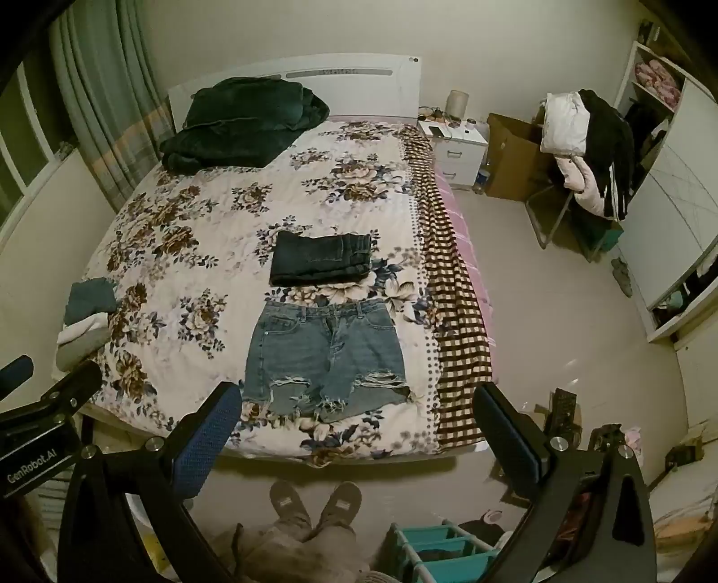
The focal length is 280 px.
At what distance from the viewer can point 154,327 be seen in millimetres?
714

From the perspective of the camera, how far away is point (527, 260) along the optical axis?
1491mm

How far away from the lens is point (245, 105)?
1096 mm

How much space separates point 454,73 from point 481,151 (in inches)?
23.06

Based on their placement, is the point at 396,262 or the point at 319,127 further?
the point at 319,127

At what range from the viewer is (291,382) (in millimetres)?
658

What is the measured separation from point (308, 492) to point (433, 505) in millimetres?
489

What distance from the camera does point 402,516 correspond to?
815mm

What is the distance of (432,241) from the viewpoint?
875 mm

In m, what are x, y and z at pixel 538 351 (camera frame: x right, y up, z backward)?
(0.931, -0.256, -1.186)

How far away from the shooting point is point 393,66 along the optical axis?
4.064 feet

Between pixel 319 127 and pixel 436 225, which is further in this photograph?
pixel 319 127

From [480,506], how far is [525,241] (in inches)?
62.58

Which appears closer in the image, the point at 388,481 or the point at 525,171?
the point at 388,481

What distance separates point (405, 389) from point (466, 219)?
1.393 metres

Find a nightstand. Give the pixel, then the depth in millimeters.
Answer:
(458, 148), 1498 millimeters

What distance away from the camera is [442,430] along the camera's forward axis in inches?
24.18

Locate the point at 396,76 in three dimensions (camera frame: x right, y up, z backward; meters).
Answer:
(0.242, 1.415, -1.292)
